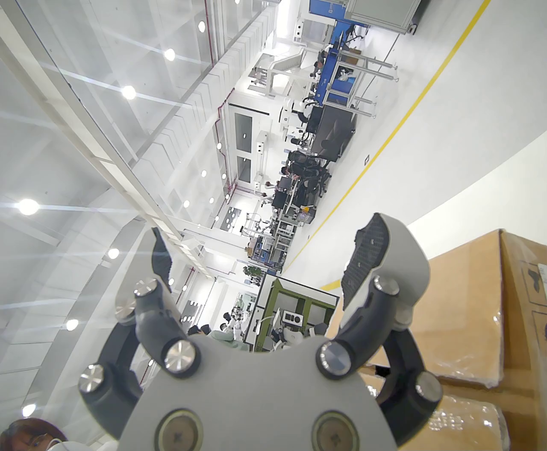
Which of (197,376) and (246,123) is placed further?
(246,123)

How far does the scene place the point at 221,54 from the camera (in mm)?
4557

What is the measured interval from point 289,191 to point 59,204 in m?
4.153

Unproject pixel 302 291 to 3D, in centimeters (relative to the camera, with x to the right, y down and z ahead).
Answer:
(32.0, 68.6, 188.8)

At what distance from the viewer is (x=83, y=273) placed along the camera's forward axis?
3.871 metres

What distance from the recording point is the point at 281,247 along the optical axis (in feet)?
18.410

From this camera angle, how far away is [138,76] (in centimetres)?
325.0

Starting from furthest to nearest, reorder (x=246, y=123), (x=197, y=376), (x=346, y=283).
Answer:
(x=246, y=123) > (x=346, y=283) > (x=197, y=376)

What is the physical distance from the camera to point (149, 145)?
3.864 m

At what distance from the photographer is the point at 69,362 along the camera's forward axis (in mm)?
3506

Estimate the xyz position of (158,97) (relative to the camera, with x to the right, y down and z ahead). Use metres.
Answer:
(-2.061, -2.287, 3.734)

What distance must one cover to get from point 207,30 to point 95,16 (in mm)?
2352

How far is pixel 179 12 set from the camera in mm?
3340

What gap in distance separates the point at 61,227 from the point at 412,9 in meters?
5.961

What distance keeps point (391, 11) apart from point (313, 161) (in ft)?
7.881

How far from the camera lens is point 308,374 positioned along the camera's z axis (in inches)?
2.08

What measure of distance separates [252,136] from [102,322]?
227.04 inches

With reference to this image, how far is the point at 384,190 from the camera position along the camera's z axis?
1875 millimetres

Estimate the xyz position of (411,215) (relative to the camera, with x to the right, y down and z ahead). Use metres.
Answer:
(1.029, -0.020, 1.418)

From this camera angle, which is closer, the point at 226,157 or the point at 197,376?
the point at 197,376

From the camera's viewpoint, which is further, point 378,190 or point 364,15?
point 364,15

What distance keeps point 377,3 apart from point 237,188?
4.943m

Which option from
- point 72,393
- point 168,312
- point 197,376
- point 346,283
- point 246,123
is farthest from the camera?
point 246,123
